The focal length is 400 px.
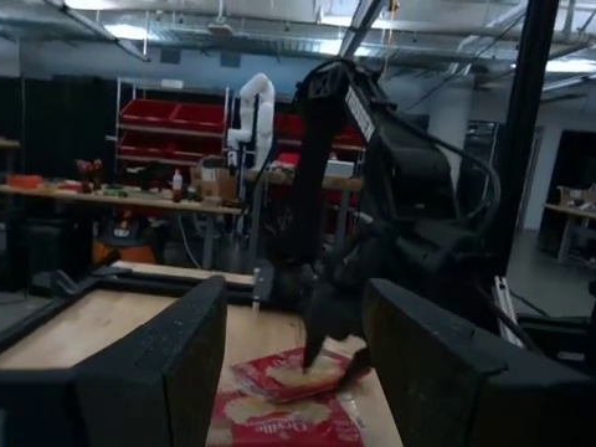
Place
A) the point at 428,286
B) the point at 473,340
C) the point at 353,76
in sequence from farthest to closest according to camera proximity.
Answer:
the point at 353,76 > the point at 428,286 > the point at 473,340

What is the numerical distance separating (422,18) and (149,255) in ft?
12.26

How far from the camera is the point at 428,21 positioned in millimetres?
4427

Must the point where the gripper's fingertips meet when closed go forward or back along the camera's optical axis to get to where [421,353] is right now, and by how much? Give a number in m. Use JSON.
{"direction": "back", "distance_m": 0.032}

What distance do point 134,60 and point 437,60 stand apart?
3.83m

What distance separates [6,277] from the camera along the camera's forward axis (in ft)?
9.83

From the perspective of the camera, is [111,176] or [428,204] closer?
[428,204]

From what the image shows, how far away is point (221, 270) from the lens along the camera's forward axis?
337.0 cm

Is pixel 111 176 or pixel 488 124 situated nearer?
pixel 111 176

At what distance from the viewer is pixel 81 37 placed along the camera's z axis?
4820 millimetres

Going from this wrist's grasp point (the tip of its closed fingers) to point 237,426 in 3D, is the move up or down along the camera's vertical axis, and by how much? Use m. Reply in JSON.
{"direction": "down", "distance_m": 0.194}

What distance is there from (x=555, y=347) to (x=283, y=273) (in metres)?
0.51

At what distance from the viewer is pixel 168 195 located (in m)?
3.49

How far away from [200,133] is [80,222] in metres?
1.35

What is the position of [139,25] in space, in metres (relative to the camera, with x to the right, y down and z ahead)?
(-1.914, -2.391, 4.700)

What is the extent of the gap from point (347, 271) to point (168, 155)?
3.71m

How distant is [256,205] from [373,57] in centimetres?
322.3

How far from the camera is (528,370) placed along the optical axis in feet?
0.20

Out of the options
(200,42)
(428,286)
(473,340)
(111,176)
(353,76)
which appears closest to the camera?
(473,340)

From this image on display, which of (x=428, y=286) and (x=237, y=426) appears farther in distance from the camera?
(x=237, y=426)

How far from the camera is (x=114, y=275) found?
0.79m

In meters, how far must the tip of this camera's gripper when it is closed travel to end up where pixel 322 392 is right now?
0.43

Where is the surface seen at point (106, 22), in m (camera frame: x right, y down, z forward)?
(-2.303, -2.408, 4.632)

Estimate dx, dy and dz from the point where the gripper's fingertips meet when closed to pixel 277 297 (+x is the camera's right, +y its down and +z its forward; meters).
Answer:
(-0.041, 0.119, 0.646)

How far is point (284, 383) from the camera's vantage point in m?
0.50

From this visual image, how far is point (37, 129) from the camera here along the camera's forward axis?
13.016 feet

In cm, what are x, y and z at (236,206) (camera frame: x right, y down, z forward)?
(-47.2, -12.7, 302.9)
